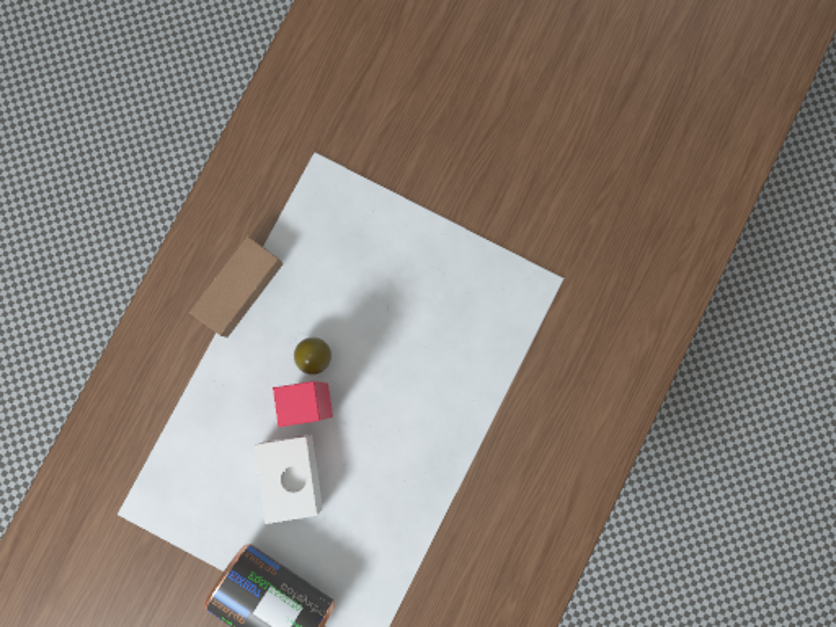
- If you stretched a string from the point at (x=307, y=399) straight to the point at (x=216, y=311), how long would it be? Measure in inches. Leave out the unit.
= 6.5
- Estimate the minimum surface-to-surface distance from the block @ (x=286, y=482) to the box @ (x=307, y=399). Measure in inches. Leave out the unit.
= 0.6
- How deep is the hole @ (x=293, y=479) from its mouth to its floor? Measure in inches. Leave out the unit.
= 0.6
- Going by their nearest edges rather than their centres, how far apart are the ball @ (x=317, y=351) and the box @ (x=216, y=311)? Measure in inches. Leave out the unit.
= 2.7
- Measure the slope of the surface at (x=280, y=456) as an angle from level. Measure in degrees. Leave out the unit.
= 0
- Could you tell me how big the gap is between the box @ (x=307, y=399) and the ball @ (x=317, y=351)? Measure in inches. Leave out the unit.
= 0.4
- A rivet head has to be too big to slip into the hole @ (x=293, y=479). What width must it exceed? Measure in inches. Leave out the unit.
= 1.0
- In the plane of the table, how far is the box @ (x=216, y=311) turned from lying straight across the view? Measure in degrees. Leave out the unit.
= 54
